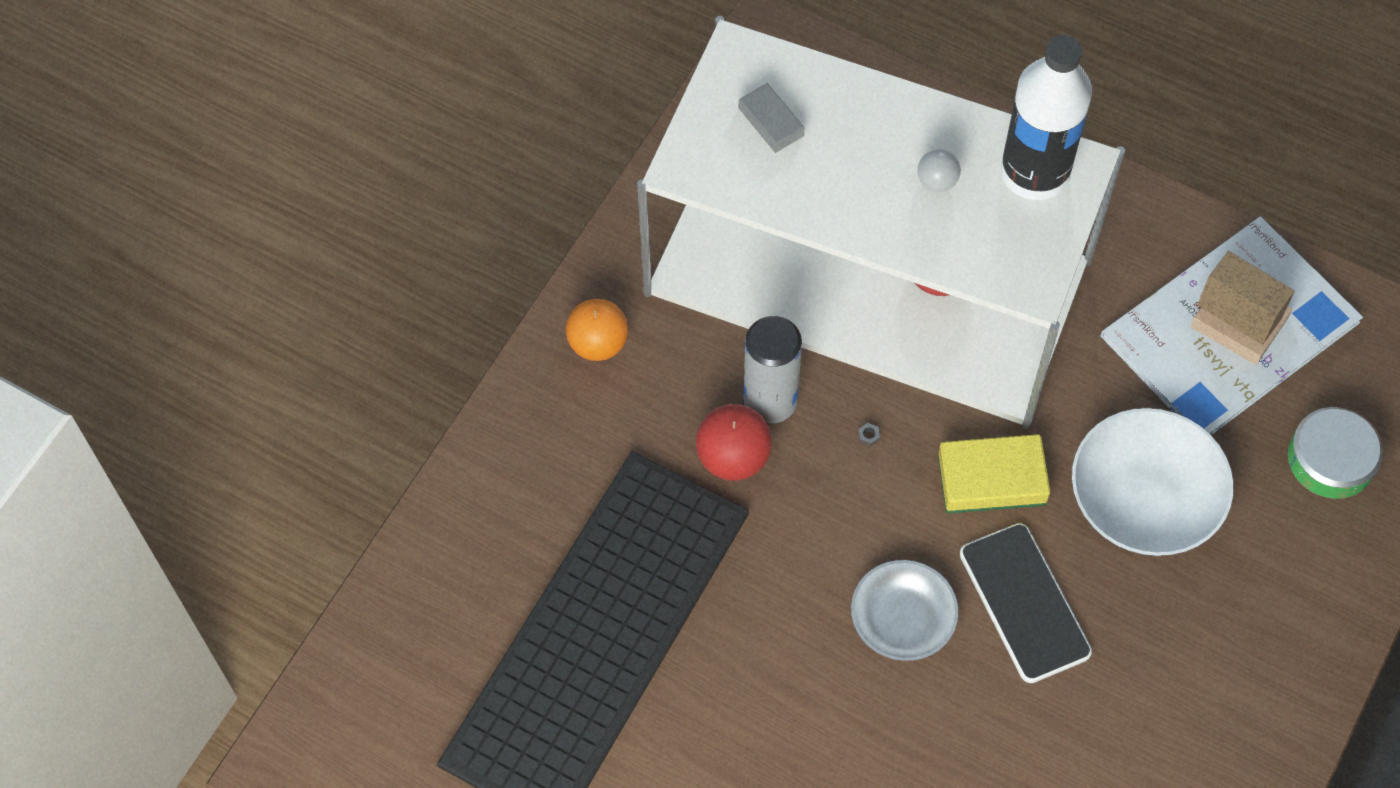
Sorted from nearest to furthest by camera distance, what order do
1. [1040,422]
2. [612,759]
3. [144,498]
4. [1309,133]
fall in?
[612,759], [1040,422], [144,498], [1309,133]

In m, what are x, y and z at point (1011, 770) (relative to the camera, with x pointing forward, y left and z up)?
(2.099, -0.285, -0.344)

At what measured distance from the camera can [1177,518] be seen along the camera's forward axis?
2.20 m

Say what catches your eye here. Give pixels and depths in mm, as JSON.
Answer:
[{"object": "phone", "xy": [1025, 603], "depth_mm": 2161}, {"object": "sponge", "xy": [993, 473], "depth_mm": 2196}]

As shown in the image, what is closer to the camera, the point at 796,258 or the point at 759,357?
the point at 759,357

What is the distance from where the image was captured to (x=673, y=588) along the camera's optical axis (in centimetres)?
216.0

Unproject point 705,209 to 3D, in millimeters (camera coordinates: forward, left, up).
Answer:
(2122, -5, 170)

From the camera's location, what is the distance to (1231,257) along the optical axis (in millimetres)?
2226

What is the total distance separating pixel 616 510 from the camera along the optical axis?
7.203 ft

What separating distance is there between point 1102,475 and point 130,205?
172.1 cm

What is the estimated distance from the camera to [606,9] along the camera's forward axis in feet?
11.55

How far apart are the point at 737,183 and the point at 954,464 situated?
344 millimetres

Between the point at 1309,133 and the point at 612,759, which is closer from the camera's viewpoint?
the point at 612,759

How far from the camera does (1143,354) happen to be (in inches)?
89.40

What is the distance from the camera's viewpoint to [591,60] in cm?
348.0

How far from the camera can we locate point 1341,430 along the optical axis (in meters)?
2.21

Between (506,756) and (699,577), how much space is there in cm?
24.8

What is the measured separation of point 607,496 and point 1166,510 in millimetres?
537
